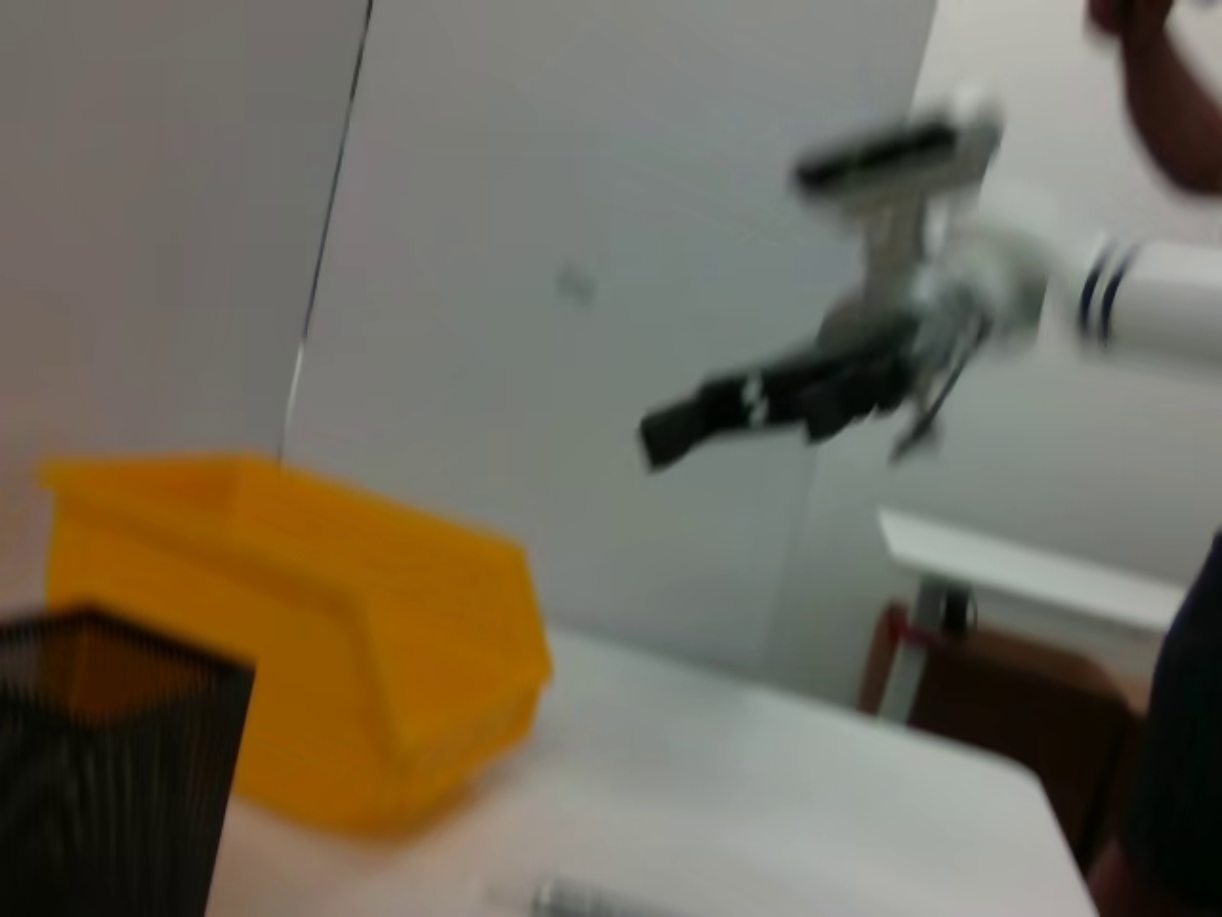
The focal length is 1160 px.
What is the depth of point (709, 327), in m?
0.86
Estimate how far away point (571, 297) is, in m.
0.88
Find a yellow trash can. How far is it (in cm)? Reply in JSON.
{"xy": [281, 553], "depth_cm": 48.9}
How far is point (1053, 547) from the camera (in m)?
2.66
